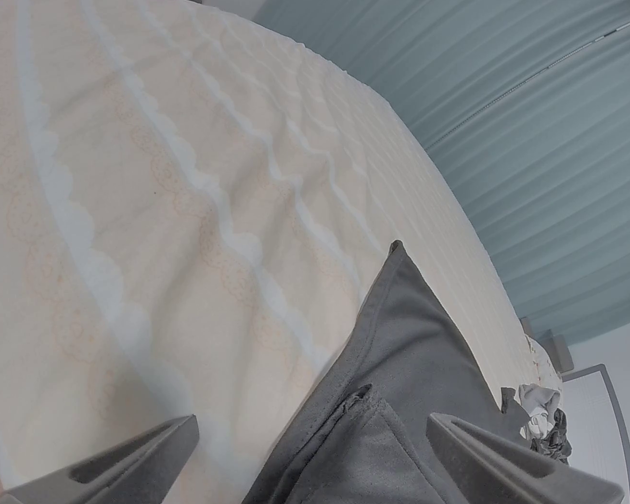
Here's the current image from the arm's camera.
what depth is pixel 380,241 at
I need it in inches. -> Around 10.6 inches.
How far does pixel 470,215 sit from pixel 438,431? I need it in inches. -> Somewhere around 65.9 inches.
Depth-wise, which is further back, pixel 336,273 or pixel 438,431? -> Looks like pixel 336,273.
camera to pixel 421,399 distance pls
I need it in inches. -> Roughly 7.2 inches from the viewpoint.
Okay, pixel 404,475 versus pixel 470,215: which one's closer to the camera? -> The nearer one is pixel 404,475.
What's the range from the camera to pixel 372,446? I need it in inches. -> Estimated at 4.4 inches.
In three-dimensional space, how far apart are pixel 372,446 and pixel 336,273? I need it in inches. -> Close to 4.8 inches.
